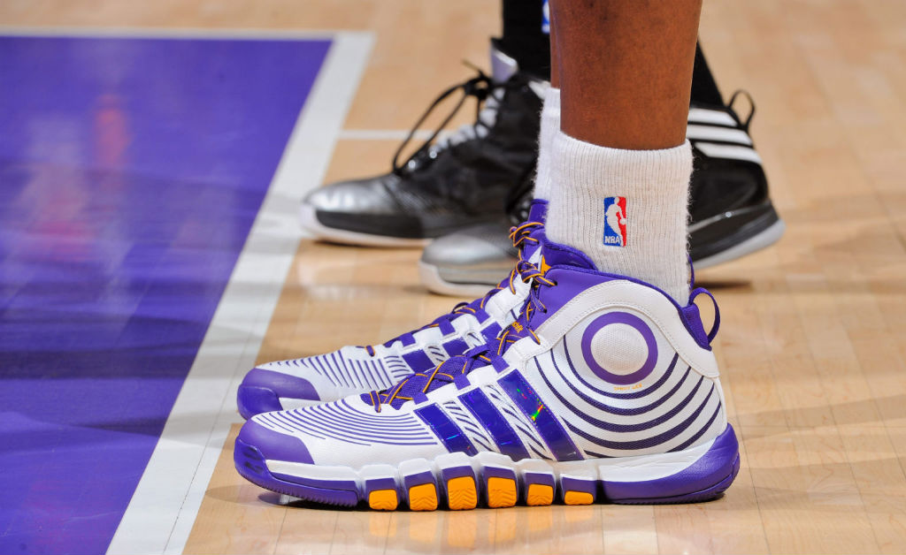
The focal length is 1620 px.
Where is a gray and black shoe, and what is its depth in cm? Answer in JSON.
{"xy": [710, 211], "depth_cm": 138.5}
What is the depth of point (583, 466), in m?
1.046
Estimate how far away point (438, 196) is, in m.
1.546
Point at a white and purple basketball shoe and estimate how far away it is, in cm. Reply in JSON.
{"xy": [525, 411], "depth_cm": 103.9}
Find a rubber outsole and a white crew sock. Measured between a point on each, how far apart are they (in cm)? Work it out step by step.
Rubber outsole: at (502, 482), depth ~ 104.2 cm
White crew sock: at (641, 216), depth ~ 100.3 cm
Offset across the image ~ 19.1 cm
Depth offset = 104.2 - 100.3 = 3.9 cm
Total distance = sqrt(offset across the image**2 + depth offset**2) = sqrt(19.1**2 + 3.9**2) = 19.5 cm
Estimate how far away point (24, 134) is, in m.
1.891
